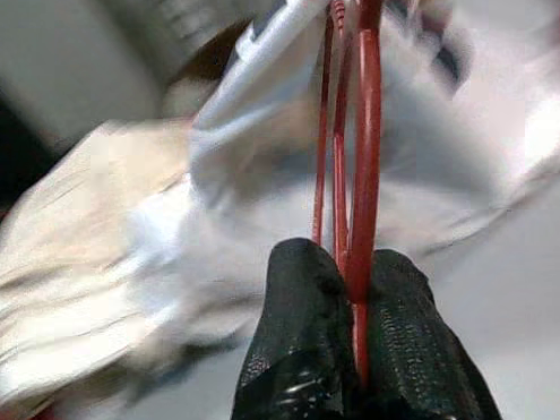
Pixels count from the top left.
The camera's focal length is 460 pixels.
If I'm looking through this camera, how far away is the blurred white garment at x=286, y=148 (centimeters)? Write numbers in words.
twenty-five centimetres
